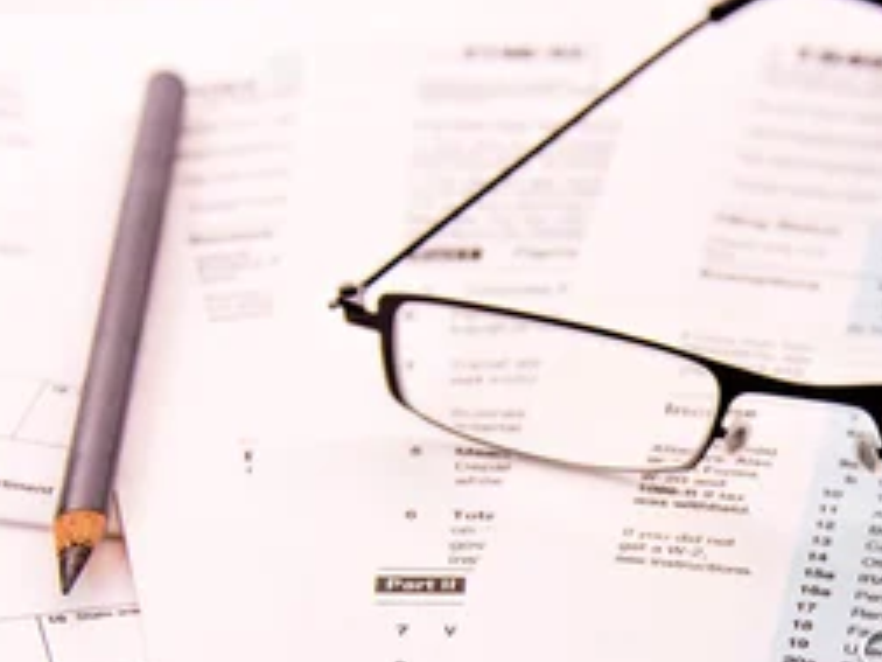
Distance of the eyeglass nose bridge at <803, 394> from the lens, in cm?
46.6 cm
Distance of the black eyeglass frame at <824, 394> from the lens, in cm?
46.4 cm
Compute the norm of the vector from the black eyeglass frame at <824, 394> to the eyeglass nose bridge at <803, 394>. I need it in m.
0.003 m
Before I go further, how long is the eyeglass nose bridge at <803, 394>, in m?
0.023 m
